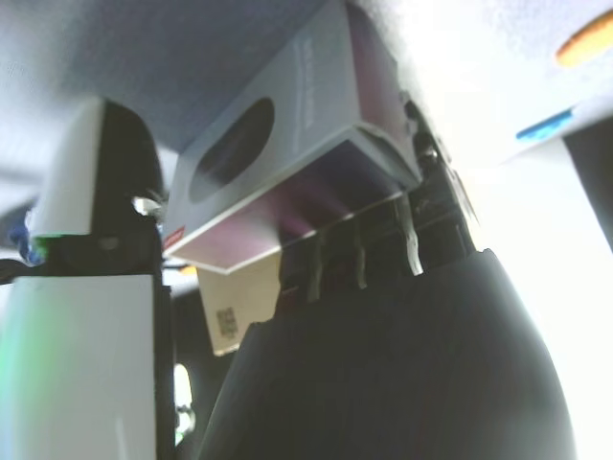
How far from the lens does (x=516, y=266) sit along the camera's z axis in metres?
0.485

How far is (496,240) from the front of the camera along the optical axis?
497mm
